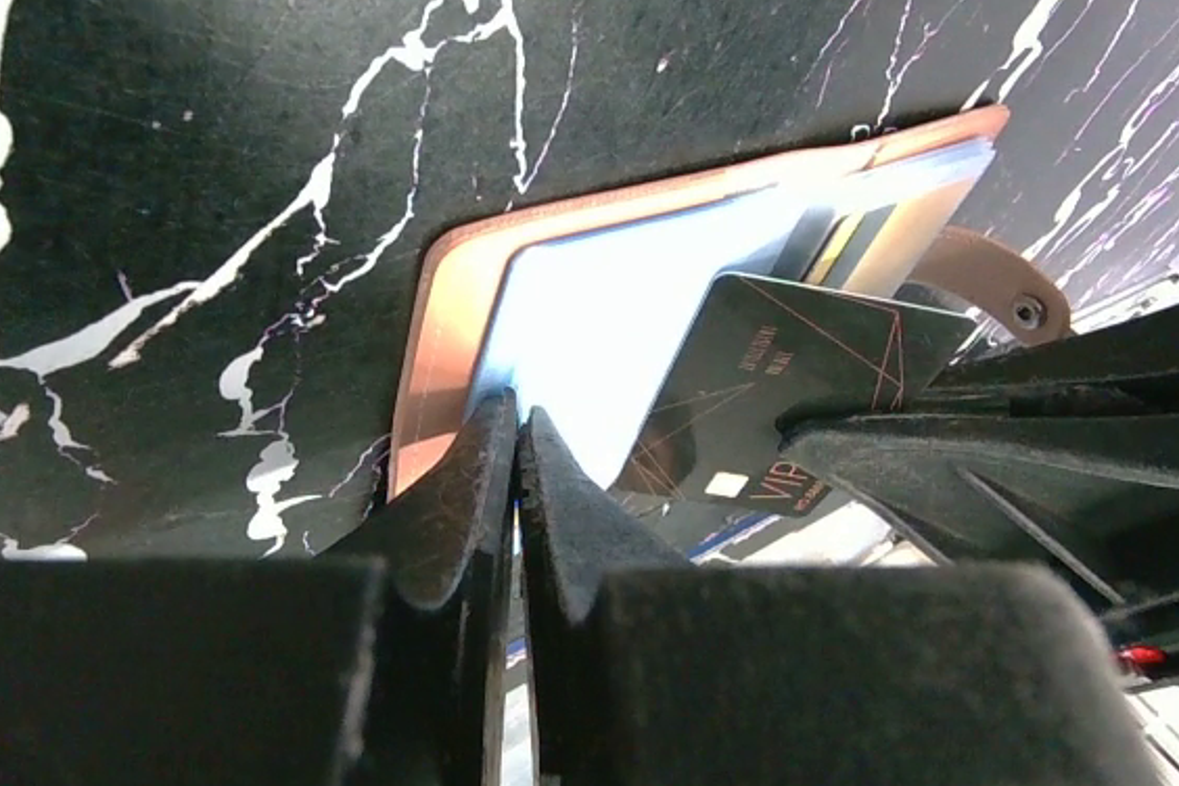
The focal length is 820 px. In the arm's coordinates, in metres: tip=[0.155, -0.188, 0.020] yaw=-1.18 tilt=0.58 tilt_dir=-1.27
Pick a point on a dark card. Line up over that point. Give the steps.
Dark card: at (778, 352)
Where the gripper would land: (494, 380)
Gap right in the picture: about 0.061 m
Gap up in the picture: about -0.018 m (as if seen from straight overhead; perspective puts the point's pixel above the landing spot)
Picture right, in the arm's axes = (cos(yaw), sin(yaw)) = (cos(-1.18), sin(-1.18)) = (0.381, -0.925)
Picture up, in the arm's axes = (-sin(yaw), cos(yaw)) = (0.925, 0.381)
Move = gap right * picture right + gap up * picture up = 0.061 * (0.381, -0.925) + (-0.018) * (0.925, 0.381) = (0.007, -0.063) m
Target = tip + move = (0.155, -0.188) + (0.007, -0.063) = (0.162, -0.251) m
Length of the move = sqrt(0.007^2 + (-0.063)^2) = 0.063 m
Lined up already (within 0.02 m)? 0.063 >= 0.02, so no
